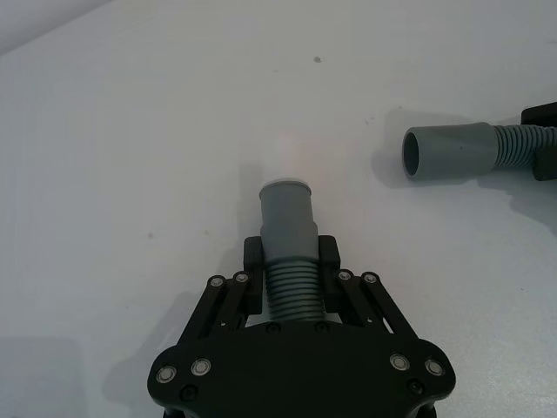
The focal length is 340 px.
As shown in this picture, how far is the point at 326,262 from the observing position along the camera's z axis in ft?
0.468

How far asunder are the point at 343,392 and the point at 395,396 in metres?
0.012

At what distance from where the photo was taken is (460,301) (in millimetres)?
146

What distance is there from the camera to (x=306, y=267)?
14.2 cm

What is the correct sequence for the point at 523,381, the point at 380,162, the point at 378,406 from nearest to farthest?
1. the point at 378,406
2. the point at 523,381
3. the point at 380,162

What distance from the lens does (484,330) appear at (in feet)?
0.462

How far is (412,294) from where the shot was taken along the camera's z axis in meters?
0.146

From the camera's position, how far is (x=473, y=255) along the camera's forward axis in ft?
0.521

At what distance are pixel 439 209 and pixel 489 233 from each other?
2.6 centimetres

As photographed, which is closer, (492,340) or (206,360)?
(206,360)

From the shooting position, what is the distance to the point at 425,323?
141 millimetres

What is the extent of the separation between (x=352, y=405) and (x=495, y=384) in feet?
0.288

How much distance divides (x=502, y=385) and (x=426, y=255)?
0.056 meters

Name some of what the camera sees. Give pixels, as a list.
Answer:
- narrow cuff [287, 213]

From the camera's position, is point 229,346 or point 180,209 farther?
point 180,209

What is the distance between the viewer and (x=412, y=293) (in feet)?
0.482

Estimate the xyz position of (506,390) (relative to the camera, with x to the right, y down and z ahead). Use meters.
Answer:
(0.087, 0.071, 0.130)

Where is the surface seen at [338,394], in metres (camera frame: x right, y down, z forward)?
(0.014, 0.045, 0.080)
